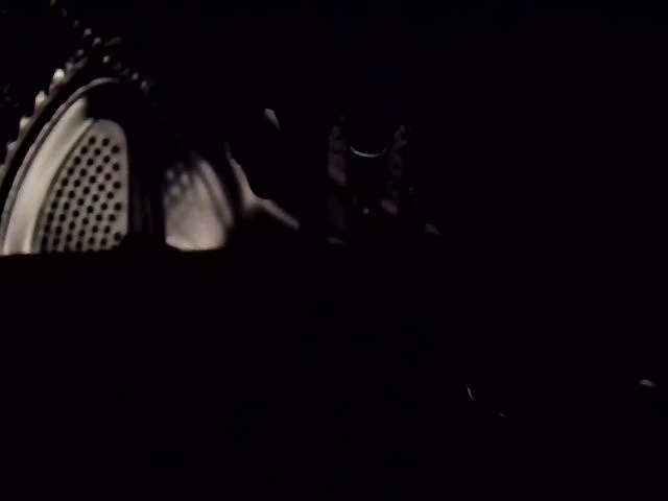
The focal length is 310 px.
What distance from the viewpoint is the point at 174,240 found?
15.9 cm

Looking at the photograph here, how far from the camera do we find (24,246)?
0.778ft

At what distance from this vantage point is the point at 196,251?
0.083 metres

